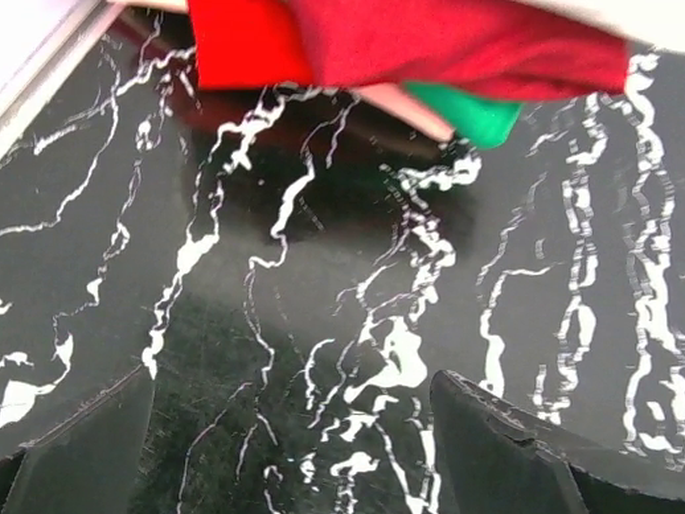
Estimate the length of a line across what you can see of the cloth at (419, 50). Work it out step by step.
True size ≈ 23.4 cm
Endpoints: (197, 50), (626, 50)
Size in the image = 626 - 197 = 429 px
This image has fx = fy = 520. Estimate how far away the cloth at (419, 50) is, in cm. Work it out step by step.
Depth = focal length · true size / size in the image = 520 · 23.4 / 429 = 28.4 cm
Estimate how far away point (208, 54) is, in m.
0.298
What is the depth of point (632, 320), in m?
0.329
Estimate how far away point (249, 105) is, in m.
0.321
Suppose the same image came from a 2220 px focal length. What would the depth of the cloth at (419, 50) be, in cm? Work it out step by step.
Depth = focal length · true size / size in the image = 2220 · 23.4 / 429 = 121.1 cm
